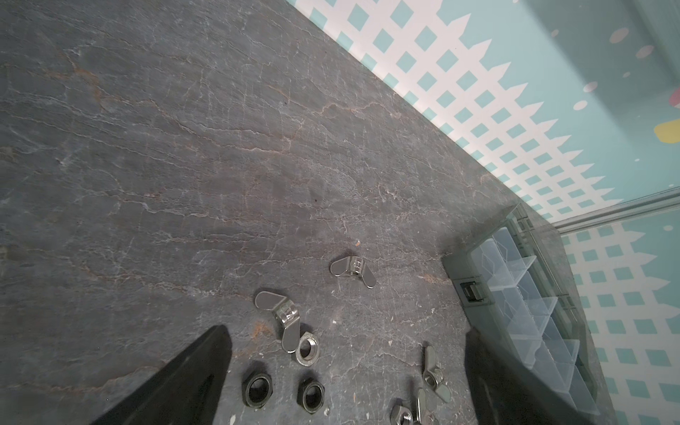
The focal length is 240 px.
the silver nut near (307, 347) horizontal side vs hand: left
the silver nut near (307, 347) camera distance (cm): 22
